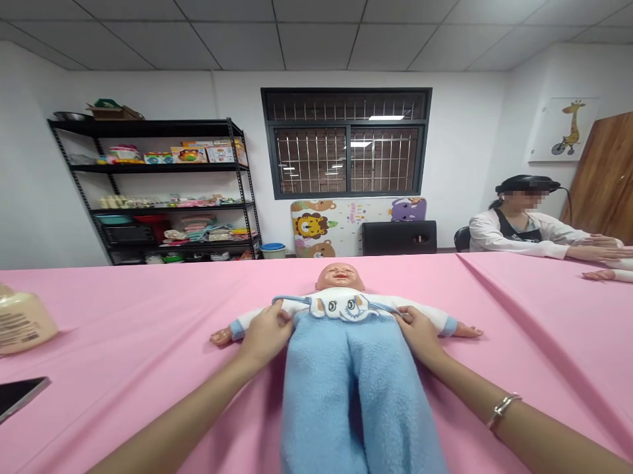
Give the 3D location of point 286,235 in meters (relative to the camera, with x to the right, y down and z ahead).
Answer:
(-0.342, -0.019, 2.427)

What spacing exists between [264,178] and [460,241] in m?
2.105

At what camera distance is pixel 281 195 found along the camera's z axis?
2.337 metres

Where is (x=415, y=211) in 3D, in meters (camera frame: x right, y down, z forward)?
(1.182, -0.398, 2.474)

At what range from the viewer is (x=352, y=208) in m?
2.367

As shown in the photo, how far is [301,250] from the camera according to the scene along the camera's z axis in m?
2.470

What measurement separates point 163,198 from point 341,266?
8.578 feet

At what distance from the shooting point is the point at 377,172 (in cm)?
256.3

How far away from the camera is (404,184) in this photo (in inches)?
99.56

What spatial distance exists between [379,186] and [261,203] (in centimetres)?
146.0

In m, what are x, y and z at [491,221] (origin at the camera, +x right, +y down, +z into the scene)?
(0.950, -0.109, 1.107)

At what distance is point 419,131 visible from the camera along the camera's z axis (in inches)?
86.72

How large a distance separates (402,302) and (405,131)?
2.690 m

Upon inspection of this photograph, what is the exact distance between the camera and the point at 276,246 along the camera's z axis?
2.358 meters

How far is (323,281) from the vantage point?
0.470m

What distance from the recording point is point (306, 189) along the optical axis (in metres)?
2.444

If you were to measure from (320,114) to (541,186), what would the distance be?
2.099 metres
